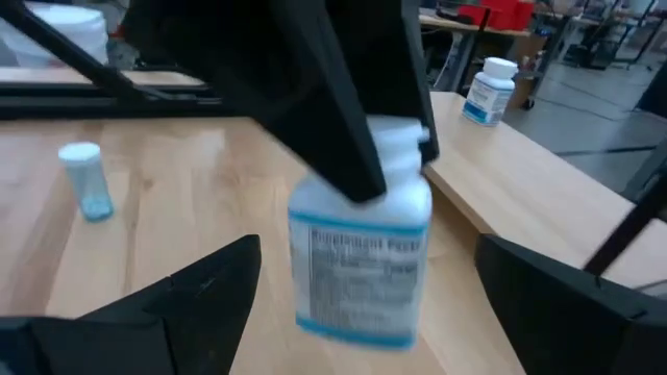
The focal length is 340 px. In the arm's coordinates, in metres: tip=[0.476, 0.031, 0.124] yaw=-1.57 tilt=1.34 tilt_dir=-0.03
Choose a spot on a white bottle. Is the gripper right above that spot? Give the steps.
White bottle: pixel (357, 243)
Going straight down, the gripper lands at: (367, 246)
Error right in the picture ~ -0.004 m
Error up in the picture ~ 0.000 m
Picture right, in the arm's axes = (cos(yaw), sin(yaw)) = (cos(-1.57), sin(-1.57)) = (0.001, -1.000)
Picture up, in the arm's axes = (-sin(yaw), cos(yaw)) = (1.000, 0.001)
Move = error right * picture right + error up * picture up = -0.004 * (0.001, -1.000) + 0.000 * (1.000, 0.001) = (0.000, 0.004) m
New position = tip + move = (0.476, 0.031) + (0.000, 0.004) = (0.476, 0.035) m
Distance to move = sqrt(0.000**2 + 0.004**2) = 0.004 m
Lined up (within 0.02 m)? 0.004 < 0.02, so yes
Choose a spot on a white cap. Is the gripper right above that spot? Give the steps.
White cap: pixel (501, 68)
Going straight down, the gripper lands at: (367, 246)
Error right in the picture ~ 0.208 m
Error up in the picture ~ 0.367 m
Picture right, in the arm's axes = (cos(yaw), sin(yaw)) = (cos(-1.57), sin(-1.57)) = (0.001, -1.000)
Picture up, in the arm's axes = (-sin(yaw), cos(yaw)) = (1.000, 0.001)
Move = error right * picture right + error up * picture up = 0.208 * (0.001, -1.000) + 0.367 * (1.000, 0.001) = (0.367, -0.208) m
New position = tip + move = (0.476, 0.031) + (0.367, -0.208) = (0.843, -0.177) m
Distance to move = sqrt(0.367**2 + (-0.208)**2) = 0.422 m
Lined up (within 0.02 m)? 0.422 >= 0.02, so no
